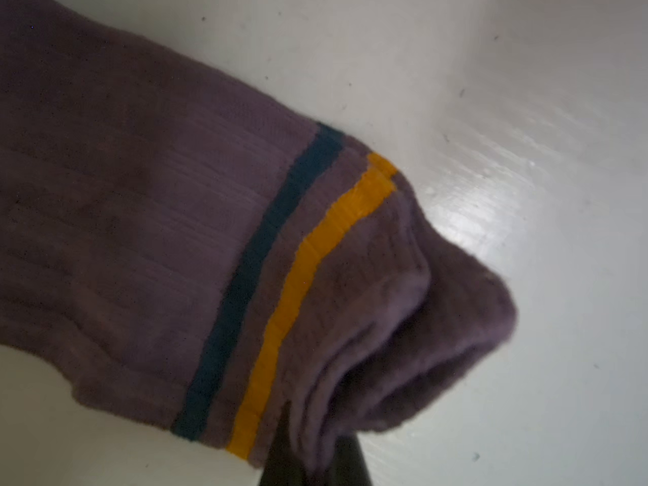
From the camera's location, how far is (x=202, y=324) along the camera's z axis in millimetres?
106

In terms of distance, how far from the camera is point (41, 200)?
9.7 cm

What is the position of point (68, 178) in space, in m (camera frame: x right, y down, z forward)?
(-0.074, -0.018, 0.096)

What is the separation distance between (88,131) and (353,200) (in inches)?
3.09

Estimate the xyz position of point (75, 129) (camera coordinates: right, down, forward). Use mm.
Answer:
(-71, -30, 94)

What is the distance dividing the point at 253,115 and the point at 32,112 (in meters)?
0.06

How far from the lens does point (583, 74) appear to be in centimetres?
10.7

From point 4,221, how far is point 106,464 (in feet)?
0.28

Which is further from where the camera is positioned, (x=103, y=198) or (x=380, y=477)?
(x=380, y=477)

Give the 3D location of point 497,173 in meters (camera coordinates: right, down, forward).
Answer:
(0.057, -0.021, 0.111)

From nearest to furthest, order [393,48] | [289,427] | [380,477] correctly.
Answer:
1. [289,427]
2. [393,48]
3. [380,477]

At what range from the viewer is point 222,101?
9.5 centimetres

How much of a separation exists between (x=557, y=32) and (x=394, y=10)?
0.05 meters

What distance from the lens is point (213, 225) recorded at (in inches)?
3.94

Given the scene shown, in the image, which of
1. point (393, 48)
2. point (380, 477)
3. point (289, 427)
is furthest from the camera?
point (380, 477)

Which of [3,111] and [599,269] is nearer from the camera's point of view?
[3,111]

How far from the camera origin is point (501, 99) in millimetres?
107

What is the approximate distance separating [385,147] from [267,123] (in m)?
0.04

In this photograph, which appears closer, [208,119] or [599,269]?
[208,119]

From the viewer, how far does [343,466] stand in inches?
2.77

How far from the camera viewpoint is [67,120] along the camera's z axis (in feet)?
0.31

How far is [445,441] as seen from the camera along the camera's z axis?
0.416 feet

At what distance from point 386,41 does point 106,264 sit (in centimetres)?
10.5
